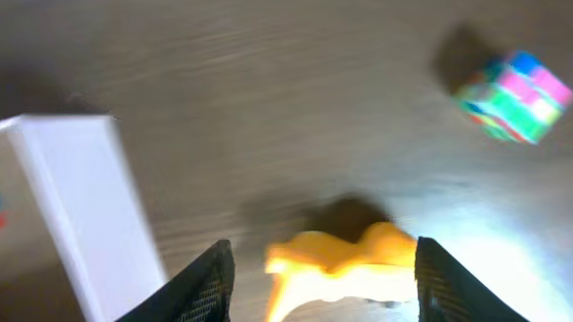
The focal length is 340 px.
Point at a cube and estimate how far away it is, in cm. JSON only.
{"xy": [514, 99], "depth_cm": 28.3}
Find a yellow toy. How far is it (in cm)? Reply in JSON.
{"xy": [324, 269], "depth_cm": 27.9}
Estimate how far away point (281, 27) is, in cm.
32.7
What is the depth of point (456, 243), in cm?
35.0
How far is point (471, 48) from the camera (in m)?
0.337
